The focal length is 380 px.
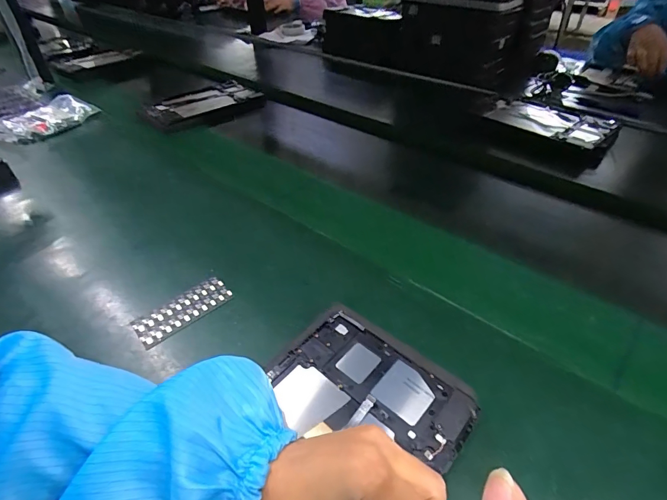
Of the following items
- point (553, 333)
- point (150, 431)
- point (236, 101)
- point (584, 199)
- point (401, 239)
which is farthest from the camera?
point (236, 101)

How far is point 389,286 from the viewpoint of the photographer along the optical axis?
0.42m

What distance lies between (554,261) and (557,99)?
0.59 metres

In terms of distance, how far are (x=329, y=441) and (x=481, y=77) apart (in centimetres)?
104.3

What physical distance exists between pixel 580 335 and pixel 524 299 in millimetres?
63

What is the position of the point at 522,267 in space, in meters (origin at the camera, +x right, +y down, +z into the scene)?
(0.224, 0.021, 0.457)

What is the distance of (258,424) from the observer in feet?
0.80

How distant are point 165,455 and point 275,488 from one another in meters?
0.07

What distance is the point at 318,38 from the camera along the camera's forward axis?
54.99 inches

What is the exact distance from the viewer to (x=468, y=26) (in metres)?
0.94

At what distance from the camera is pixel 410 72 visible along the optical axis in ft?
3.42

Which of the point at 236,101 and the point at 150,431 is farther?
the point at 236,101

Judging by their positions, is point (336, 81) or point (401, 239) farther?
point (336, 81)

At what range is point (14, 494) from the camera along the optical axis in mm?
233

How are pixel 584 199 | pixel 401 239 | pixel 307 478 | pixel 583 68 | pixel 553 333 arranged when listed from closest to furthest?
pixel 307 478, pixel 553 333, pixel 401 239, pixel 584 199, pixel 583 68

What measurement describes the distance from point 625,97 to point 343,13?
80.1cm

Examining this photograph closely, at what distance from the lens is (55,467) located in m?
0.24

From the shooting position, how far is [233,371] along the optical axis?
0.27 m

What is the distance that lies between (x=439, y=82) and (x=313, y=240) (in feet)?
2.44

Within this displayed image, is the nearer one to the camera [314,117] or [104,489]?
[104,489]

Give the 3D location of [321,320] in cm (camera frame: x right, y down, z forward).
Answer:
(-1.1, 6.6, 36.4)

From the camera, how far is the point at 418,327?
39.4cm

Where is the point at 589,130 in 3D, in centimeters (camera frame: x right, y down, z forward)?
(46.0, -21.4, 69.1)
